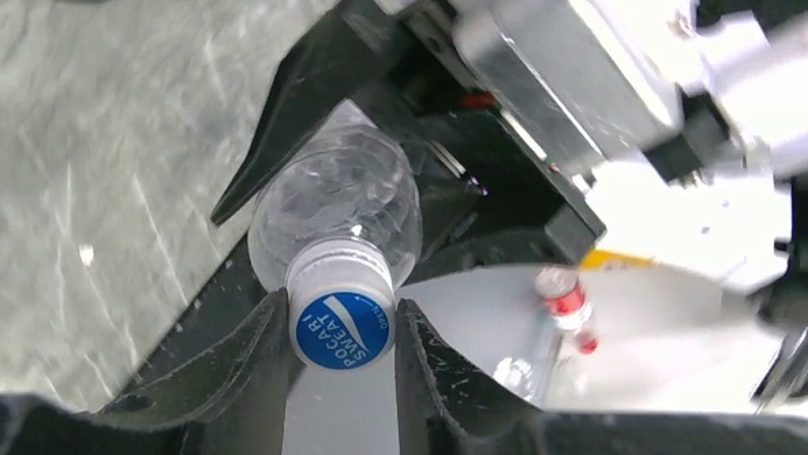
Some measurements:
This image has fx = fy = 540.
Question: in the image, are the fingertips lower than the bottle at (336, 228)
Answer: Yes.

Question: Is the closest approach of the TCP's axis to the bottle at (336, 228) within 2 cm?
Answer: Yes.

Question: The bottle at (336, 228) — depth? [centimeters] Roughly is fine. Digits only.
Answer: 17

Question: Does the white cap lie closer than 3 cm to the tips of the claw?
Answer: Yes.

